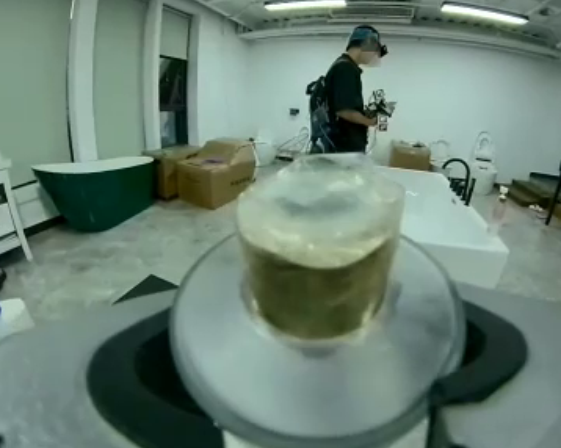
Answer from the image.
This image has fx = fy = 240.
**Which has the lower depth value, the spot at <502, 232> or the spot at <332, 49>?**
The spot at <502, 232>.

**Which has the lower depth value, the spot at <148, 60> or the spot at <408, 90>?**
The spot at <148, 60>.

**Which has the lower depth value, the spot at <193, 121> or the spot at <267, 75>?**
The spot at <193, 121>.

**How far does the spot at <425, 108> lie from the point of view of this shot? A rough figure will do.**
Approx. 11ft.

**need distance the spot at <193, 121> to the spot at <502, 232>
A rough figure will do.**
Approx. 15ft.

**Any idea how far the spot at <148, 60> is from the spot at <332, 49>? A rough figure will do.**
Approx. 10ft.

